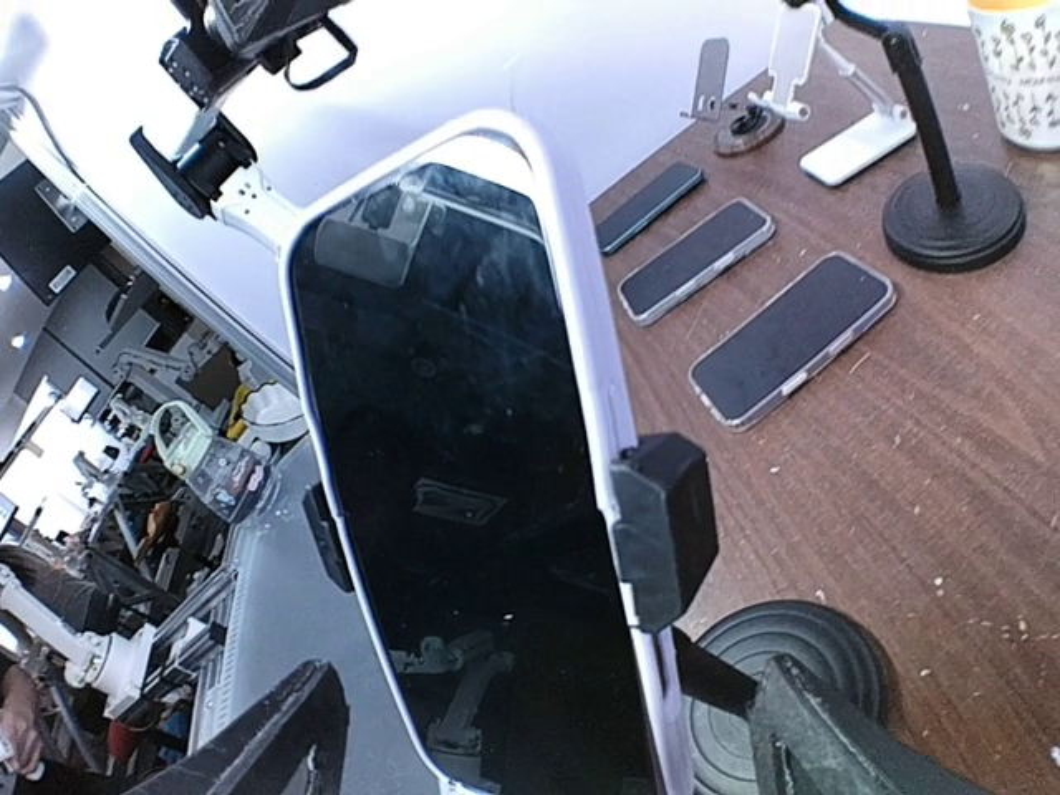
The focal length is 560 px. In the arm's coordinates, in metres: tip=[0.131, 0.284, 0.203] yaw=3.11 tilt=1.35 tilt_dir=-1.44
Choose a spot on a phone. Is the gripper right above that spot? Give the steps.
Phone: pixel (481, 481)
Where the gripper would land: (584, 710)
Gap right in the picture ~ 0.004 m
Gap up in the picture ~ 0.033 m
Picture right, in the arm's axes = (cos(yaw), sin(yaw)) = (cos(3.11), sin(3.11)) = (-1.000, 0.032)
Picture up, in the arm's axes = (-sin(yaw), cos(yaw)) = (-0.032, -1.000)
Move = gap right * picture right + gap up * picture up = 0.004 * (-1.000, 0.032) + 0.033 * (-0.032, -1.000) = (-0.005, -0.033) m
Goal = tip + move = (0.131, 0.284) + (-0.005, -0.033) = (0.126, 0.251) m
Length of the move = sqrt((-0.005)**2 + (-0.033)**2) = 0.033 m
Lined up (within 0.02 m)? 0.033 >= 0.02, so no
